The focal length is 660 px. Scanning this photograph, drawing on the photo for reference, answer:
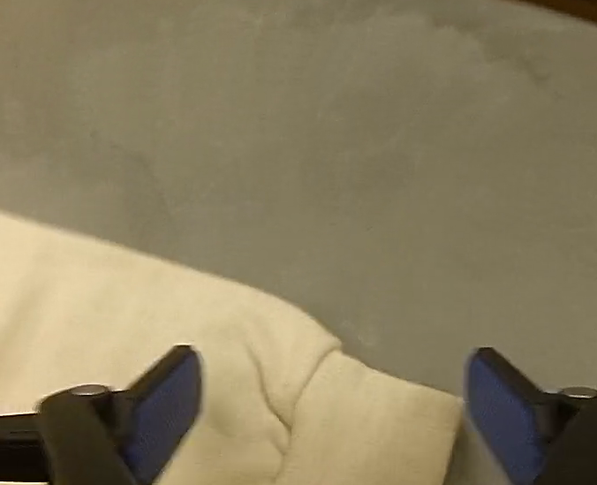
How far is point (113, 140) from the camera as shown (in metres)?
0.265

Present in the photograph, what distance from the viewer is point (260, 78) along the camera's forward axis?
0.281m

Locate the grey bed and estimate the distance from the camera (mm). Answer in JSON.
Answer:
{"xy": [366, 124], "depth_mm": 259}

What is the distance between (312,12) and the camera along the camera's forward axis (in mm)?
309

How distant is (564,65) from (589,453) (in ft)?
0.791

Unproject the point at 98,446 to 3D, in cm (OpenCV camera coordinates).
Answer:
(-2.6, 2.6, 8.0)

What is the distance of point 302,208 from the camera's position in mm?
235

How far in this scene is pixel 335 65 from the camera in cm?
28.3

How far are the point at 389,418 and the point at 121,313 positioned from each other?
9.2cm

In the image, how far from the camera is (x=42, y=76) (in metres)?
0.299

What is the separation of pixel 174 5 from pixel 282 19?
61mm

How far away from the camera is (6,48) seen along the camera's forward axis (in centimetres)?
31.8

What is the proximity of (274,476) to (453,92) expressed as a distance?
17.4cm

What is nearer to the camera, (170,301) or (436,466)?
(436,466)

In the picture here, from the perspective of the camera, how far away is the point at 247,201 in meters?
0.239

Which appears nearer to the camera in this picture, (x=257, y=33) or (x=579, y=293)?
(x=579, y=293)

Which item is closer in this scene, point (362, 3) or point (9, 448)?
point (9, 448)

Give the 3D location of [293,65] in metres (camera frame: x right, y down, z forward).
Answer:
(-0.003, -0.078, 0.285)
